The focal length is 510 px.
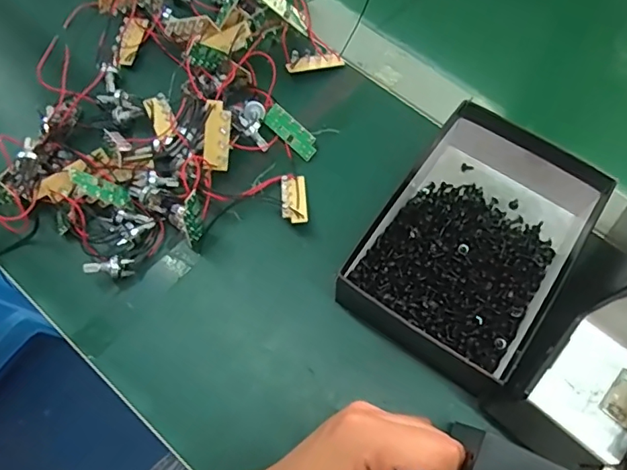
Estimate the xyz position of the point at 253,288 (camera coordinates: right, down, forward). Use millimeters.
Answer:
(-42, 37, 357)

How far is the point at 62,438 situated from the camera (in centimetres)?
108.1

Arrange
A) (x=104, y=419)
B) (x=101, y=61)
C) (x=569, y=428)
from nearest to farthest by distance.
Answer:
(x=569, y=428), (x=101, y=61), (x=104, y=419)

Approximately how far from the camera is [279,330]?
1.130ft

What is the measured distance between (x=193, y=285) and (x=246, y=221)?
0.059 meters

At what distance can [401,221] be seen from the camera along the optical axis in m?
0.359

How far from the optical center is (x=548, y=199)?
37.9 cm

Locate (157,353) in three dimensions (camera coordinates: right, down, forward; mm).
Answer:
(-101, 77, 337)

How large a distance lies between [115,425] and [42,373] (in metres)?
0.206

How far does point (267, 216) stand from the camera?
1.230 ft

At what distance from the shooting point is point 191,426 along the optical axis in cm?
32.1

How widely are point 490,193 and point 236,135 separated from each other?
190 mm

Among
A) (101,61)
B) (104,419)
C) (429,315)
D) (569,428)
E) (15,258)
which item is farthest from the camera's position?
(104,419)

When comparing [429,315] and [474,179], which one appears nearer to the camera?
[429,315]

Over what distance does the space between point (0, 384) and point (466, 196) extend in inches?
38.50

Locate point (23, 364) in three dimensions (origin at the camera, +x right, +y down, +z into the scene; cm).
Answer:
(-55.7, 25.0, 100.2)

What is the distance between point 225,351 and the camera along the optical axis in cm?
33.8

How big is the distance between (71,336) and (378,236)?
0.696 ft

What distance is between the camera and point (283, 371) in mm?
332

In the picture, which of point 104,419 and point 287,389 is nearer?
point 287,389

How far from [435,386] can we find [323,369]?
0.072 meters

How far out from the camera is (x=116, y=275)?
0.345 meters

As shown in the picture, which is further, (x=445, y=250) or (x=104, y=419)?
(x=104, y=419)
